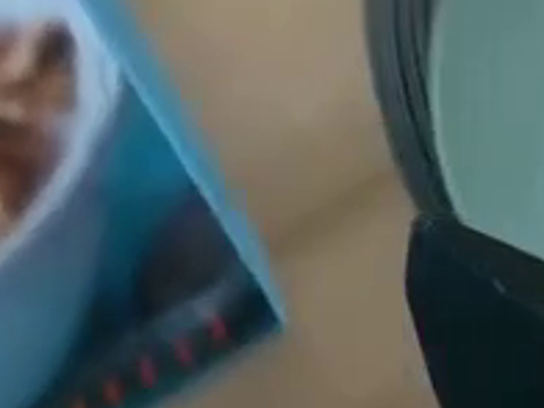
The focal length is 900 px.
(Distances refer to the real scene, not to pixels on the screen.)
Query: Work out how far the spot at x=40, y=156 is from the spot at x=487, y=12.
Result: approximately 0.148 meters
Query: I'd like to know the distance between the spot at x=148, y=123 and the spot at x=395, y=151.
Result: approximately 0.089 meters
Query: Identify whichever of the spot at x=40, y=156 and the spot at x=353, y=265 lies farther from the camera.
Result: the spot at x=353, y=265
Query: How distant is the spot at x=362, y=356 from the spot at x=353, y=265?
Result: approximately 0.029 meters
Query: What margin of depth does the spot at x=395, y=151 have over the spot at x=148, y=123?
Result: approximately 0.049 meters
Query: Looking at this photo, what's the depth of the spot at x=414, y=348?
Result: approximately 0.302 meters
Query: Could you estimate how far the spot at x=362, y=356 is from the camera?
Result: approximately 0.302 meters
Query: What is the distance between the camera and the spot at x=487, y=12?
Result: approximately 0.295 meters
